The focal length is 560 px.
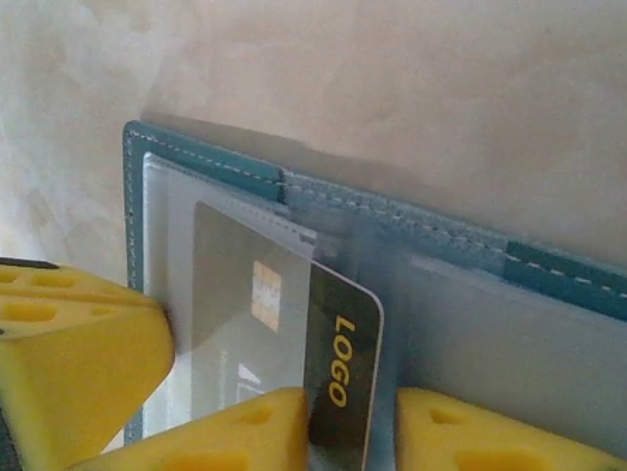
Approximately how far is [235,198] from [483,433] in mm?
64

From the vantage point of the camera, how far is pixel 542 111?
0.074m

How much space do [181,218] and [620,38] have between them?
95 millimetres

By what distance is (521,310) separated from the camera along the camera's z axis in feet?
0.259

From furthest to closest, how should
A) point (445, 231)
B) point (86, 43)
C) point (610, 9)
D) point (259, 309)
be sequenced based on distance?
1. point (86, 43)
2. point (259, 309)
3. point (445, 231)
4. point (610, 9)

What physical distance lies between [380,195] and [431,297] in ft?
0.063

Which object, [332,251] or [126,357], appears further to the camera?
[126,357]

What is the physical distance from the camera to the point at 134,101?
13.9 centimetres

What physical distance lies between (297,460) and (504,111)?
58 mm

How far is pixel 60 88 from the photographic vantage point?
0.537ft

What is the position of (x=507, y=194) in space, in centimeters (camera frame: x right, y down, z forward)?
(2.9, -0.6, 8.0)

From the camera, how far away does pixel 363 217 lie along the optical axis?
9.6cm

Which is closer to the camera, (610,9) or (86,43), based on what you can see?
(610,9)

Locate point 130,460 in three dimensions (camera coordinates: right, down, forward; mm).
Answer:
(-22, 27, 70)

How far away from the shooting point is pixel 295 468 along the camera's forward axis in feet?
0.263

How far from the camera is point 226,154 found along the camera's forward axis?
0.385 ft

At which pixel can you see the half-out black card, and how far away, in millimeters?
[339, 376], 99 millimeters

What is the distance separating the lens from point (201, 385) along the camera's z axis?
5.34 inches
